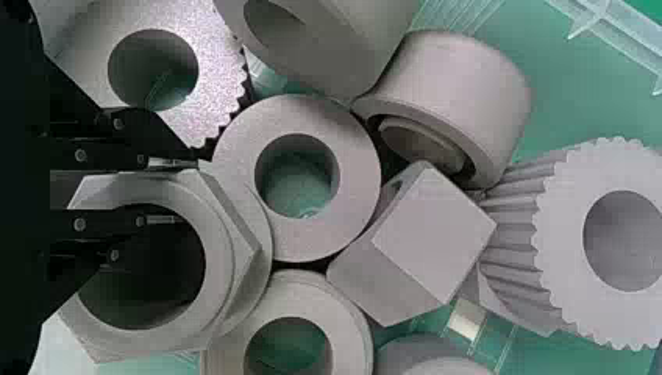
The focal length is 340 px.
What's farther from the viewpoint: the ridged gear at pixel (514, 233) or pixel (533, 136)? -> Pixel (533, 136).
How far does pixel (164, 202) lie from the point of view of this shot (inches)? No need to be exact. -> 5 in.
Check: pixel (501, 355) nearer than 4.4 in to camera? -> No.
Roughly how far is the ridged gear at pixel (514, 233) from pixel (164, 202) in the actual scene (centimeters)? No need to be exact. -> 17 cm.
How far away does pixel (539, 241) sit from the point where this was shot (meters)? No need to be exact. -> 0.16 m.
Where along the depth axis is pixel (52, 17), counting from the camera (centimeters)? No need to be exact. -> 18 cm.
